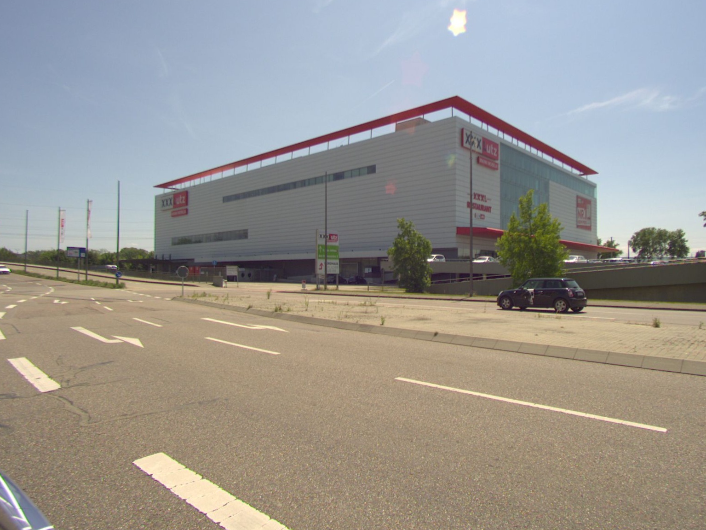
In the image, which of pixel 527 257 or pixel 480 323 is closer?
pixel 480 323

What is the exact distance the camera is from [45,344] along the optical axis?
9.68m

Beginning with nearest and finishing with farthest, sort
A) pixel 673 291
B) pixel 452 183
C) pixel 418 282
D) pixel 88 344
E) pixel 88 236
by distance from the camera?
1. pixel 88 344
2. pixel 673 291
3. pixel 418 282
4. pixel 88 236
5. pixel 452 183

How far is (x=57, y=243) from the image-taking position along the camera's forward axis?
246 feet

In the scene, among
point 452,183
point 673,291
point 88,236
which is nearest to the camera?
point 673,291

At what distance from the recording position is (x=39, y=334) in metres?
11.4

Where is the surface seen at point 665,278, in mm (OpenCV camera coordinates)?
(20665, 873, 29539)

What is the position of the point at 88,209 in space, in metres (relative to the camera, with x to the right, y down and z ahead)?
(-35.99, -7.43, 64.14)

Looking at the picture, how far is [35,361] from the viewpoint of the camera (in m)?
7.82

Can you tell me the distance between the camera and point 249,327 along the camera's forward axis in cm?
1283

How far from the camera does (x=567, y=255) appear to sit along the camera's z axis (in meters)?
32.8

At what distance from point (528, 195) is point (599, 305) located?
1779 cm

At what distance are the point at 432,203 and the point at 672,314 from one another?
200 feet

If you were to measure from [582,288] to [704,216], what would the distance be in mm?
14096

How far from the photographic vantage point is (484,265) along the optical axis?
1998 inches

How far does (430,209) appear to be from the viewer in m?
78.3

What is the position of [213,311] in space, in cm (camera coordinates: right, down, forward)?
(-544, 179, 1827)

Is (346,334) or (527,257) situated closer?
(346,334)

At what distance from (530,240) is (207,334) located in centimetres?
2643

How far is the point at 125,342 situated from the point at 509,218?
28844 mm

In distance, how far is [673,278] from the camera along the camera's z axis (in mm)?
29239

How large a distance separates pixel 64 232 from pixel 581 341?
83677mm

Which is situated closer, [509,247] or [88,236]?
[509,247]
